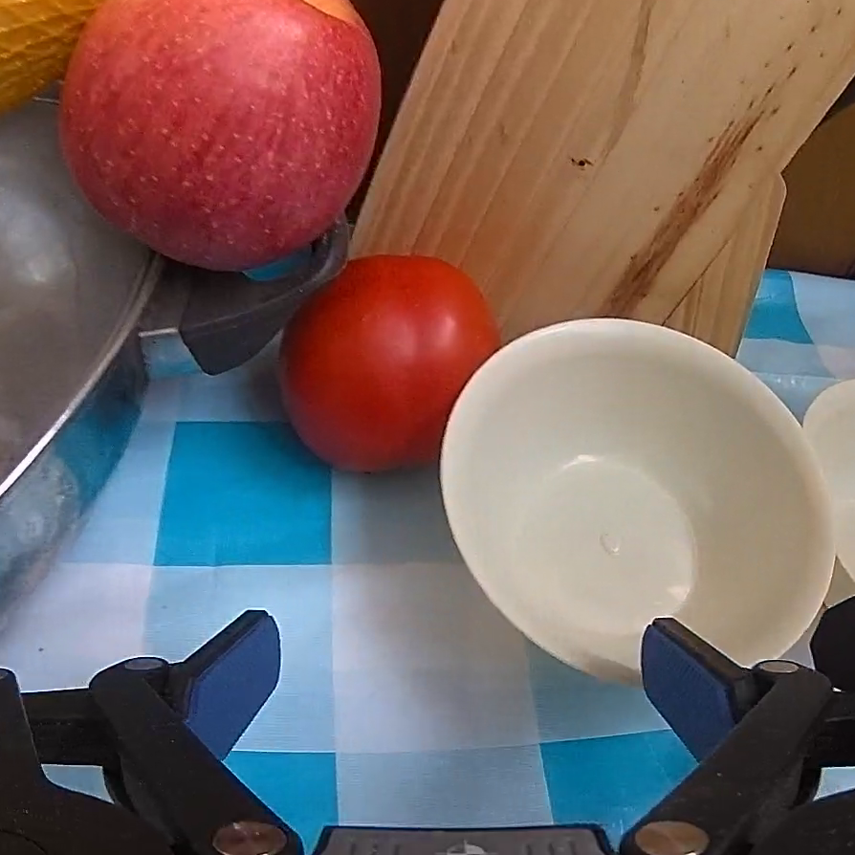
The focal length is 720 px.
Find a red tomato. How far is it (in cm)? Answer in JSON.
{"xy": [379, 359], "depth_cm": 19.6}
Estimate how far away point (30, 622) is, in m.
0.183
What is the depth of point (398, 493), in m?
0.231
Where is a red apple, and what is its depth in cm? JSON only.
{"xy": [219, 108], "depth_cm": 12.6}
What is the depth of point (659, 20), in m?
0.158
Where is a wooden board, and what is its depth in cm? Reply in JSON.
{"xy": [666, 0], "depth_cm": 15.3}
